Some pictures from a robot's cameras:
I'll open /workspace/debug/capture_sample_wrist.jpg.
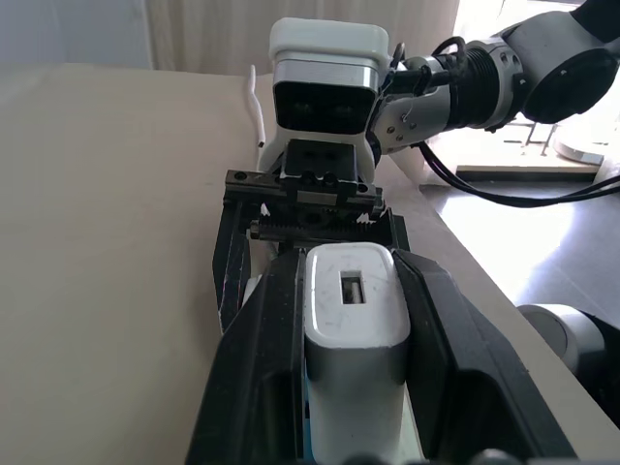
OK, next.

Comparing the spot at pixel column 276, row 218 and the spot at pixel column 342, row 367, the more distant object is the spot at pixel column 276, row 218.
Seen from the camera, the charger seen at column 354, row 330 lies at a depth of 7.6 cm.
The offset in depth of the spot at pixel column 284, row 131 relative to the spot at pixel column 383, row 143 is -10.1 cm.
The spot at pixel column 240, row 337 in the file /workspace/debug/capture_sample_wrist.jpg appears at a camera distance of 6.6 cm.
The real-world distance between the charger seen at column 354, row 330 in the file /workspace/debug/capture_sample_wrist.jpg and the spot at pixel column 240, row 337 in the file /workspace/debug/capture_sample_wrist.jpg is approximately 2.3 cm.
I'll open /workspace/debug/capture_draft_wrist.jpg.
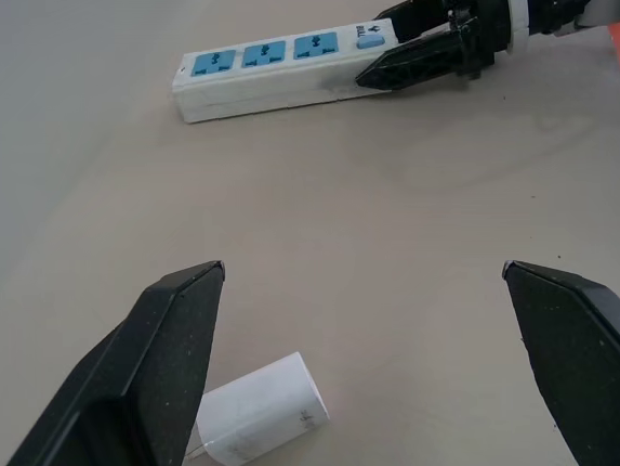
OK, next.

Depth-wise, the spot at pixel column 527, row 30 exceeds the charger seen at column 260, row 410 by 11.3 cm.
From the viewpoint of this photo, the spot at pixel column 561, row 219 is 23.4 cm away.
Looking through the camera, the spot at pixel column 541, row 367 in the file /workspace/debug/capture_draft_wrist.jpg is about 8.5 cm away.
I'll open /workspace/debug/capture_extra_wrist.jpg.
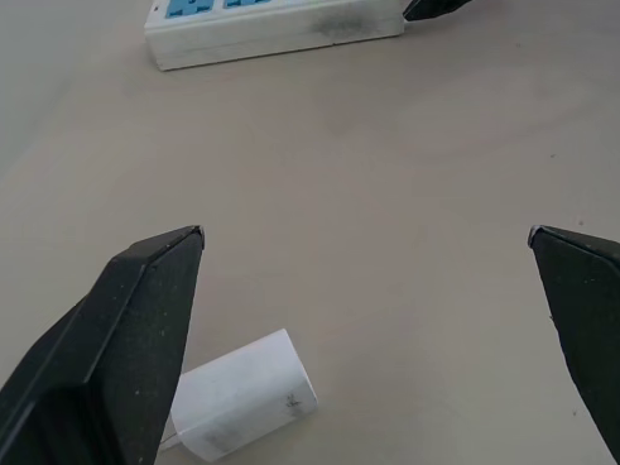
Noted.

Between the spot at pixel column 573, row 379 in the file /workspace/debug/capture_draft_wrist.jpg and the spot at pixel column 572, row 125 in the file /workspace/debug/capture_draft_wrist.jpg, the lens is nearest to the spot at pixel column 573, row 379 in the file /workspace/debug/capture_draft_wrist.jpg.
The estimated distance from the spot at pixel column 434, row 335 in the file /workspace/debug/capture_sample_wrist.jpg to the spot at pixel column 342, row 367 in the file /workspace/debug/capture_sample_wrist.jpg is 2.0 cm.
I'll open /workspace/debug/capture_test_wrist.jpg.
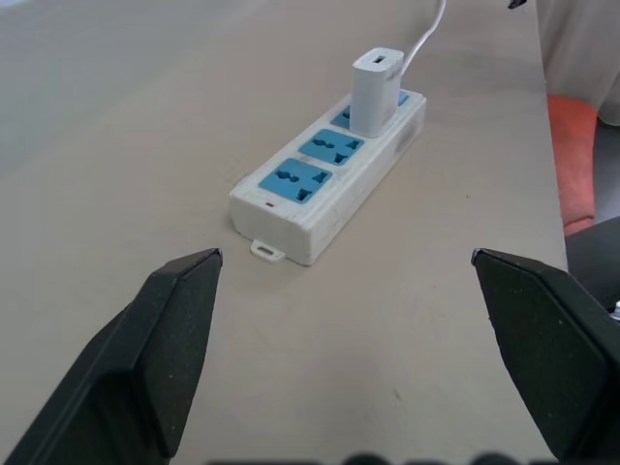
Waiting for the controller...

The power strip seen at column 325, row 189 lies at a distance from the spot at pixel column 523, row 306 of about 14.8 cm.
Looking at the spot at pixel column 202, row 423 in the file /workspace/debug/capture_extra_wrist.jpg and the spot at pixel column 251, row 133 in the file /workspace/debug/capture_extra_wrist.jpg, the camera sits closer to the spot at pixel column 202, row 423 in the file /workspace/debug/capture_extra_wrist.jpg.
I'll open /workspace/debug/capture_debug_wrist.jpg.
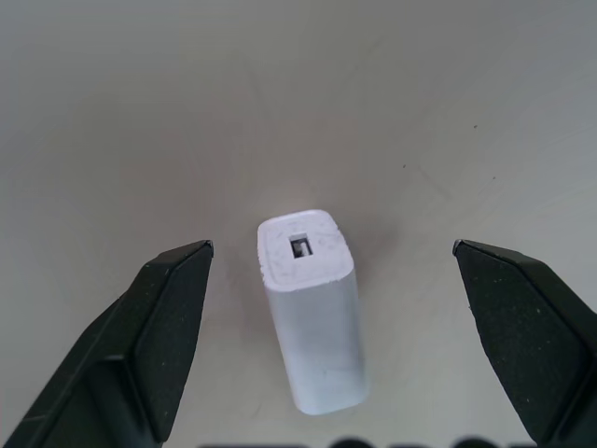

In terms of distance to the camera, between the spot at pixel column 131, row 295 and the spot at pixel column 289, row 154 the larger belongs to the spot at pixel column 289, row 154.
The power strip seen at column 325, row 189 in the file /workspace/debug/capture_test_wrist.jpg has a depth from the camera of 21.7 cm.
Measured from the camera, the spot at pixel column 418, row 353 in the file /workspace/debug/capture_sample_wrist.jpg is 7.2 cm away.
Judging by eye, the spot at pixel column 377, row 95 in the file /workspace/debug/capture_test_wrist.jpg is 23.0 cm from the camera.
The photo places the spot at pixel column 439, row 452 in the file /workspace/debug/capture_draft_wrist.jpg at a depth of 16.8 cm.
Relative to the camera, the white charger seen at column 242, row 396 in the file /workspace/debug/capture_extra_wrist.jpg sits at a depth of 17.0 cm.
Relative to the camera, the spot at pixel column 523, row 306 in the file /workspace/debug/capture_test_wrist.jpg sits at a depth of 7.9 cm.
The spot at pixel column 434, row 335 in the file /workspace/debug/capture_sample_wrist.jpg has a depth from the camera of 6.5 cm.
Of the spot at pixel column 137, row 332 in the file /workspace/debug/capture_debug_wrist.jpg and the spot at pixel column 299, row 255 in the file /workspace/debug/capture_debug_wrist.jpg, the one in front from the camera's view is the spot at pixel column 137, row 332 in the file /workspace/debug/capture_debug_wrist.jpg.
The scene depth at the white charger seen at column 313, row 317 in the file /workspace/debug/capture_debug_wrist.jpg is 9.3 cm.
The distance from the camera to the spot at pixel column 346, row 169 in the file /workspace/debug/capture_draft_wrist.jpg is 28.8 cm.
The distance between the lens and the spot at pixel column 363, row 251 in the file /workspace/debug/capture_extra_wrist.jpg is 23.7 cm.
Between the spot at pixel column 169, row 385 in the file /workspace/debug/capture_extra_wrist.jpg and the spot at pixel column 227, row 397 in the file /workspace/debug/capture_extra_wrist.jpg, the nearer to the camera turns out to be the spot at pixel column 169, row 385 in the file /workspace/debug/capture_extra_wrist.jpg.
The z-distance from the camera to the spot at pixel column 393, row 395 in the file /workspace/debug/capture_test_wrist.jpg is 17.4 cm.
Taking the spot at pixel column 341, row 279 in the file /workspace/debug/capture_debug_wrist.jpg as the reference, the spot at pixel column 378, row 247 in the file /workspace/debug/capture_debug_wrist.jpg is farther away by 3.2 cm.
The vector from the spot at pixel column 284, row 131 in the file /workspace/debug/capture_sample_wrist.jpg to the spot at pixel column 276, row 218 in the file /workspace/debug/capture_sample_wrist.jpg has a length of 4.1 cm.
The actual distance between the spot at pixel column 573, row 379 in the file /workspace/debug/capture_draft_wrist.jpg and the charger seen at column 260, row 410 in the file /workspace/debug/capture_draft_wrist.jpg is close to 11.4 cm.
